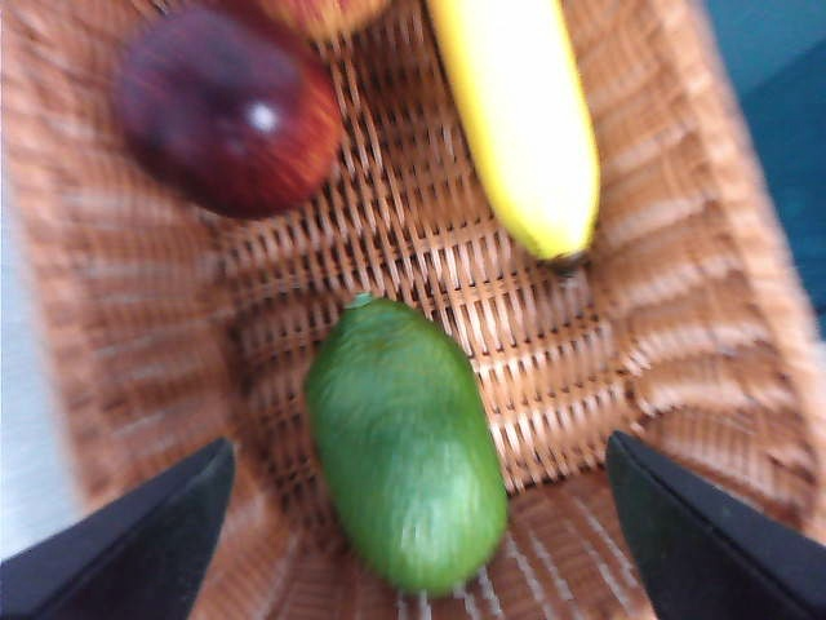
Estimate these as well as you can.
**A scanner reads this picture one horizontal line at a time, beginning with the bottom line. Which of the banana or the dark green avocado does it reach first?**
the dark green avocado

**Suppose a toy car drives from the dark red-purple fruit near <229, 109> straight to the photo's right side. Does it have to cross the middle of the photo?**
yes

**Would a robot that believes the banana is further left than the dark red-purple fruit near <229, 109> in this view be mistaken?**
yes

